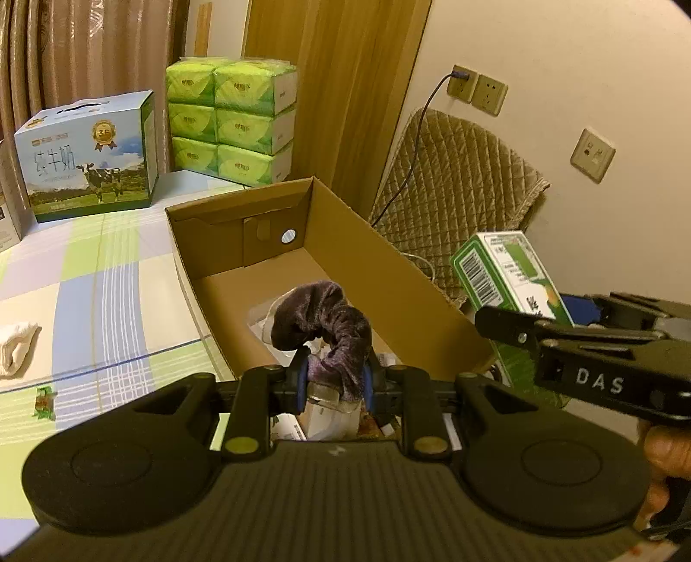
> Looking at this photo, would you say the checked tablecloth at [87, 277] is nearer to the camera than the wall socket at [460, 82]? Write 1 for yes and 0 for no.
1
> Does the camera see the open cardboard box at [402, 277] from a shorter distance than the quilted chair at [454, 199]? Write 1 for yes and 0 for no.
1
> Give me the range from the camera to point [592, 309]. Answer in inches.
About 6.2 inches from the camera.
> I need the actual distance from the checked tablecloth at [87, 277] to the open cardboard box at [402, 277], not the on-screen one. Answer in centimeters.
My estimate is 45.7 centimeters.
